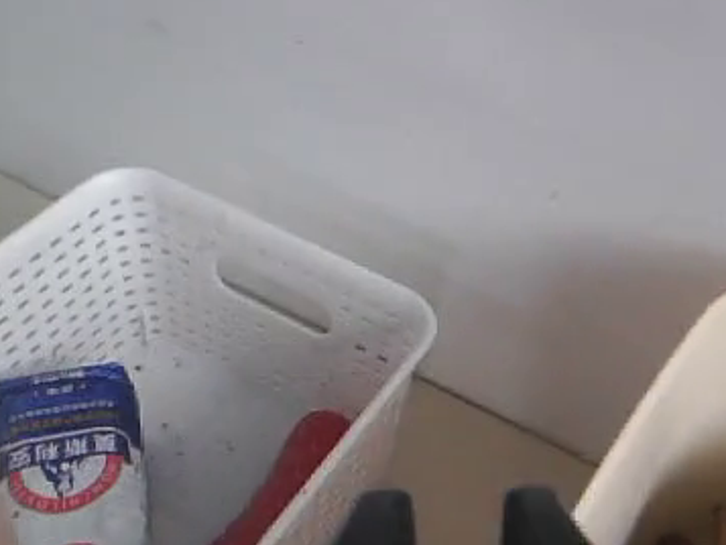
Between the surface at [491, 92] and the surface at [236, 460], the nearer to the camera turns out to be the surface at [491, 92].
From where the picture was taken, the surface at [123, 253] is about 42 centimeters away.
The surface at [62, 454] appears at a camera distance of 35 centimeters.
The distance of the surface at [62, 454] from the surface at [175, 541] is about 6 centimeters.
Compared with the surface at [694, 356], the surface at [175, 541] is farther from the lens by 10 centimeters.
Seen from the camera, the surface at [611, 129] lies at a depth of 32 centimeters.
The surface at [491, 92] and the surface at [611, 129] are 4 centimeters apart.
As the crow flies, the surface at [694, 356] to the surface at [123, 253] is 24 centimeters.
